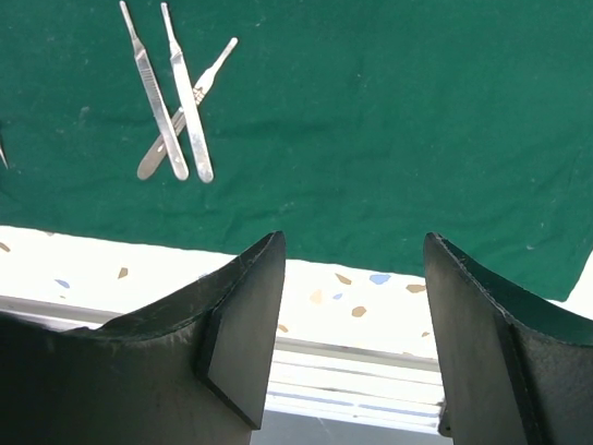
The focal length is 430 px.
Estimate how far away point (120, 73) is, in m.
0.29
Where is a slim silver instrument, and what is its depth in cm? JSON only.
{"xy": [144, 64], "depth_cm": 28.5}
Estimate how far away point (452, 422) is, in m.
0.11
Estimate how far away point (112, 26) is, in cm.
27.5
